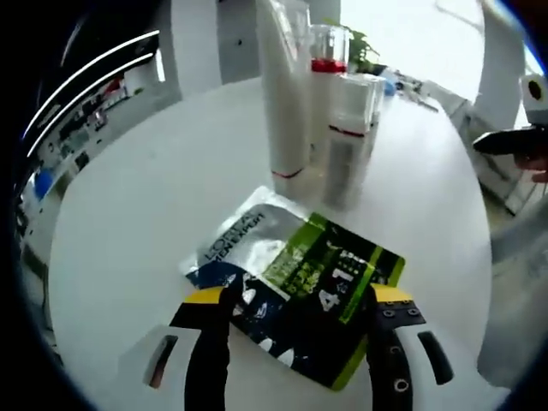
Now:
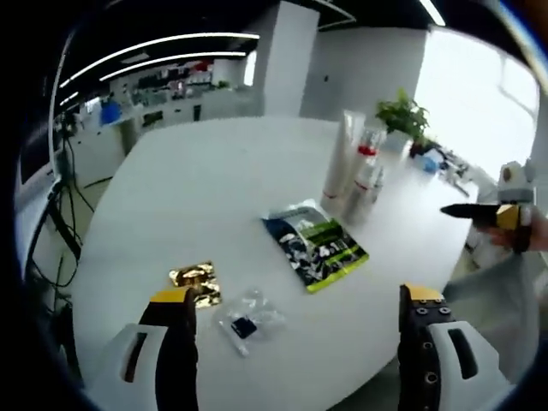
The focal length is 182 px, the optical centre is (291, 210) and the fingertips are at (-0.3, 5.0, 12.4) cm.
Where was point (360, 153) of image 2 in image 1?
[320, 73]
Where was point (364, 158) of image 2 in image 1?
[331, 79]
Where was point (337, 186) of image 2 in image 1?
[298, 149]
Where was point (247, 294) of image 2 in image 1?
out of view
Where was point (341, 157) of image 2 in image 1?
[286, 92]
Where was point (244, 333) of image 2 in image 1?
out of view
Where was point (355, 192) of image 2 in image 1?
[340, 147]
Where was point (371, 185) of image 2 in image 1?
[367, 126]
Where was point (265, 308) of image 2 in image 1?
out of view
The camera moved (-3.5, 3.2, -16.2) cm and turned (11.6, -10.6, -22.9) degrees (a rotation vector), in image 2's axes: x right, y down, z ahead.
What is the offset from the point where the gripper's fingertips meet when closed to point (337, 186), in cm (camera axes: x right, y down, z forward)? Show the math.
Same point in image 1: (298, 149)
Lens distortion: small
With the camera's turn undone = (298, 149) rotated by (-11.6, 10.6, 22.9) degrees = (347, 200)
Parallax in y = 200 - 186 = 14 px
Pixels from centre = 200 - 210 = -10 px
Depth = (focal length * move down - pixels from centre * move ahead) / parallax = (182 * 3.2 - (-10) * (-16.2)) / 14 = (582.4 - 162) / 14 = 420.4 / 14 = 30.0 cm
Right of the camera ~ 7.8 cm
Down from the camera ~ -4.1 cm
From the fingertips = (right, down, depth) - fingertips = (7.8, -4.1, 30.0) - (-0.3, 5.0, 12.4) = (8.1, -9.1, 17.6) cm
Between the fingers? no
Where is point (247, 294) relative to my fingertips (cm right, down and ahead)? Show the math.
Same point in image 1: out of view, so can't triangulate
Depth by eye ~ 19.4 cm
Right of the camera ~ -5.3 cm
Down from the camera ~ 10.0 cm
From the fingertips = (right, down, depth) - fingertips = (-5.3, 10.0, 19.4) - (-0.3, 5.0, 12.4) = (-5.0, 5.0, 7.0) cm
Between the fingers? no
